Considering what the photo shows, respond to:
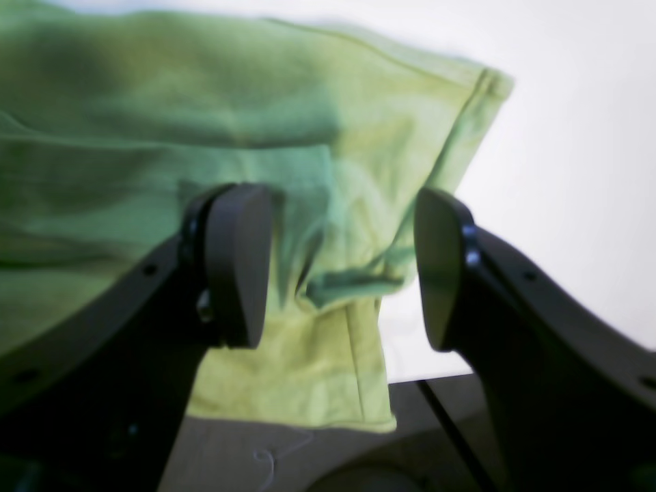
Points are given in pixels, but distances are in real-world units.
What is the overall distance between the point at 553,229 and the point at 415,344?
112mm

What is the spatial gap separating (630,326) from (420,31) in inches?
11.00

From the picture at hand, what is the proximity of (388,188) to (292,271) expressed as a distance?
2.42 inches

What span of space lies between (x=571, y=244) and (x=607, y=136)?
6.8 cm

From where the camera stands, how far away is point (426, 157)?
18.4cm

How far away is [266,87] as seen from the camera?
153 mm

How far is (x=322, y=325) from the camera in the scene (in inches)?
7.57

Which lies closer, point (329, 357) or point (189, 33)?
point (189, 33)

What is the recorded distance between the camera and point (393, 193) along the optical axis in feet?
0.603

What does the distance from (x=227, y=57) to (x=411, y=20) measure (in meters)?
0.082

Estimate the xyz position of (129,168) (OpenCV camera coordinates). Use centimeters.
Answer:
(-7.4, -2.9, 14.2)

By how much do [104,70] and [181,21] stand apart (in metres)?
0.033

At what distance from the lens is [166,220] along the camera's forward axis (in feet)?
0.480

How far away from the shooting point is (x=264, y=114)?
159mm

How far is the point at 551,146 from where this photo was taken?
0.208 m

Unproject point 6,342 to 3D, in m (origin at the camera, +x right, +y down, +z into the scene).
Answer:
(-0.122, 0.037, 0.144)

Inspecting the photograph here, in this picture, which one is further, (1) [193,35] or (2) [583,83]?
(2) [583,83]

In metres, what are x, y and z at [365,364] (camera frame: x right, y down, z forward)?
(0.020, 0.062, 0.194)

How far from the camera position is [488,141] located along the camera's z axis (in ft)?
0.638

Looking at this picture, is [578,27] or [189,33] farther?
[578,27]

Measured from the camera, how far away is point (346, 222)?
0.586ft
